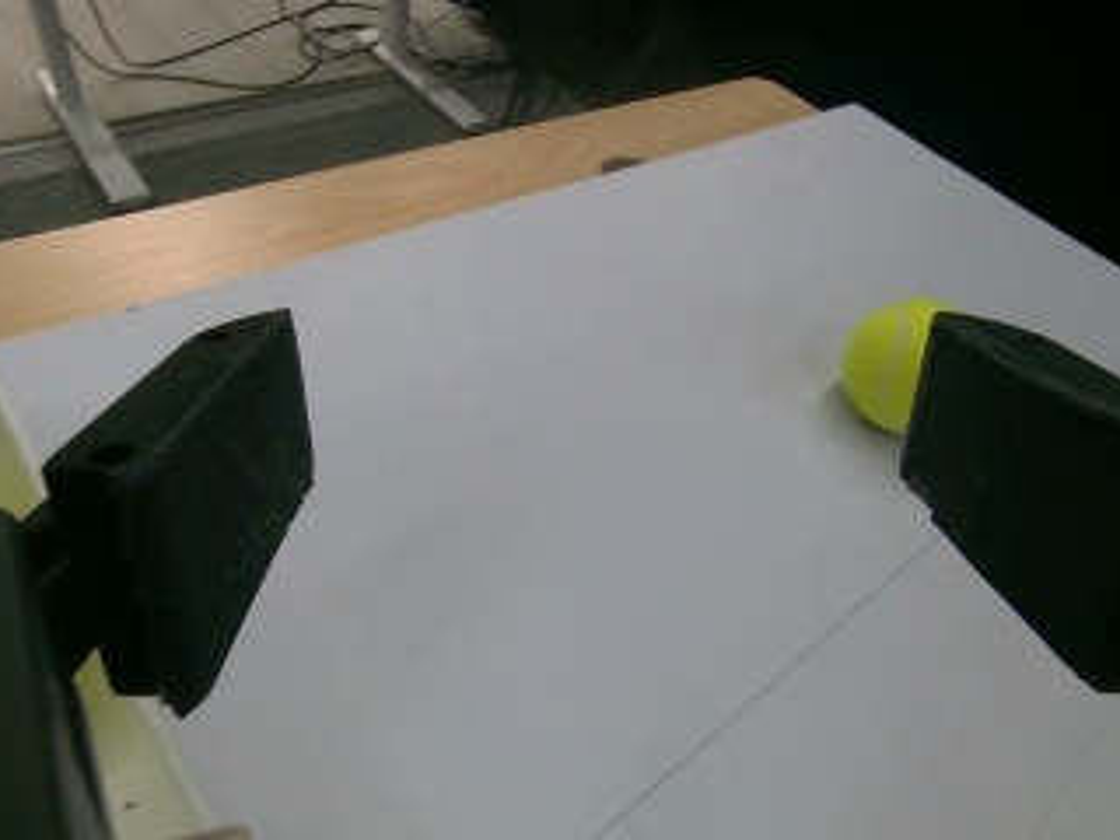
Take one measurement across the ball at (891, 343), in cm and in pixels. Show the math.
Actual size: about 6.0 cm
Opposite edges: (865, 417), (908, 298)
Size in pixels = sqrt((908 - 865)^2 + (417 - 298)^2) = 127 px
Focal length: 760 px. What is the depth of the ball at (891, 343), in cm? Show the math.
Depth = focal length * actual size / size in pixels = 760 * 6.0 / 127 = 35.9 cm
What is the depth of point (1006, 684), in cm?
30.5
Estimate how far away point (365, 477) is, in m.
0.316
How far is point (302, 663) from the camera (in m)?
0.260
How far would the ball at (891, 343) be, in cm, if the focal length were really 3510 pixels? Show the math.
Depth = focal length * actual size / size in pixels = 3510 * 6.0 / 127 = 165.8 cm
